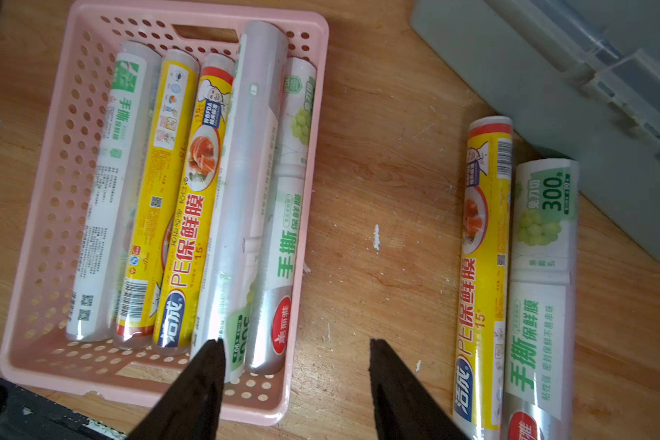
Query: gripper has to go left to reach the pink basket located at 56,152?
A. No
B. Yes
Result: B. Yes
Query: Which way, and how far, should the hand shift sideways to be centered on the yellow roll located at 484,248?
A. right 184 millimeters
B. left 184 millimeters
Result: A. right 184 millimeters
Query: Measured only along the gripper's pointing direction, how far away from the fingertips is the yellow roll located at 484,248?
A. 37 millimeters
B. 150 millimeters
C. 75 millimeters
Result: B. 150 millimeters
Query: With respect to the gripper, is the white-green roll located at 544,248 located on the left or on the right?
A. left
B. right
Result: B. right
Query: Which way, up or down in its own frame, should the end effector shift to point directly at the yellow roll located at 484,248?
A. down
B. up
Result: A. down
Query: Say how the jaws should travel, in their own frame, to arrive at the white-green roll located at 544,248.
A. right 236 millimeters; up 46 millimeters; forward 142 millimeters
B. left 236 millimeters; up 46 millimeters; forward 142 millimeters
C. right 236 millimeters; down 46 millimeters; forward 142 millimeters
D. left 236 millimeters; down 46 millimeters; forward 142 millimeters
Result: C. right 236 millimeters; down 46 millimeters; forward 142 millimeters
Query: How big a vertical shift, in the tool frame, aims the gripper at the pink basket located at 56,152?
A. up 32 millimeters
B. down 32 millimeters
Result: A. up 32 millimeters
